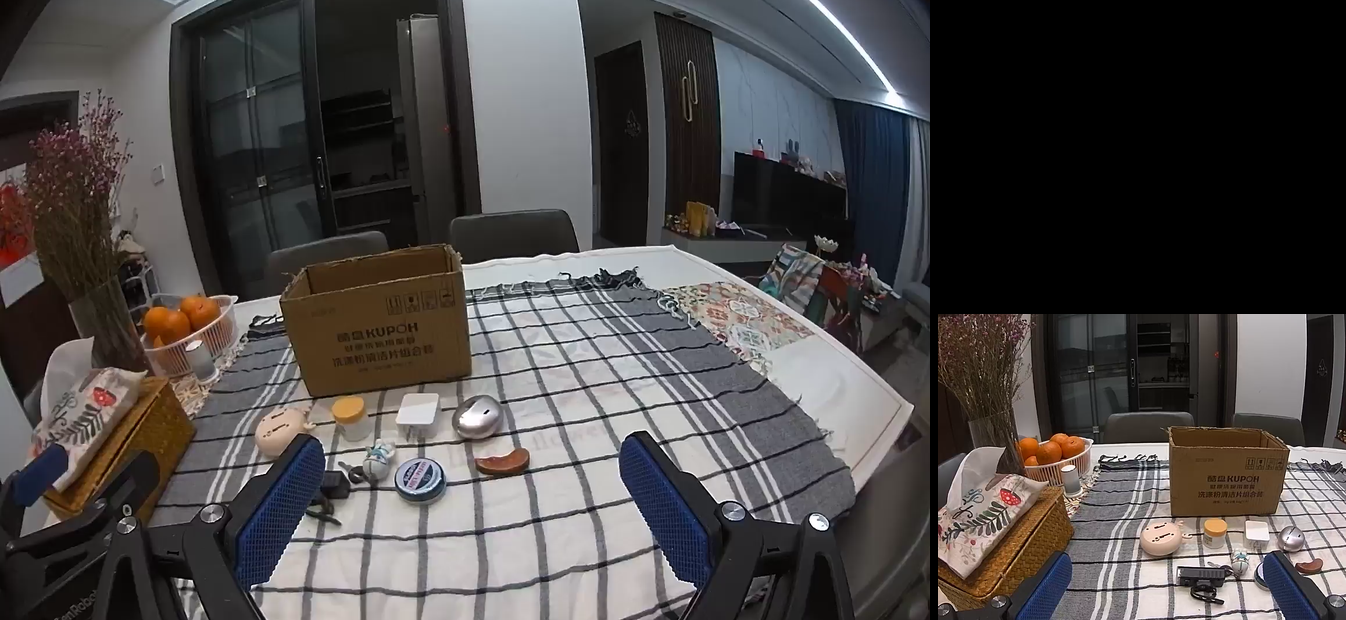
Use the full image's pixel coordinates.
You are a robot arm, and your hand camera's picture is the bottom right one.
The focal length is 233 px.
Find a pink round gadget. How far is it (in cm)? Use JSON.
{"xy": [1161, 539], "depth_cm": 36.6}
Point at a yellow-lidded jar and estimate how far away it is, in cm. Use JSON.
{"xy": [1214, 532], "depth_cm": 37.3}
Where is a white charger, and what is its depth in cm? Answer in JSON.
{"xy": [1255, 533], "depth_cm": 38.5}
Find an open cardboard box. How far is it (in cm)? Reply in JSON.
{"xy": [1226, 475], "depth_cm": 41.6}
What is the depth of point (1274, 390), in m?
1.521
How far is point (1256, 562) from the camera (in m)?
0.355
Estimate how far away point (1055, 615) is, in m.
0.261
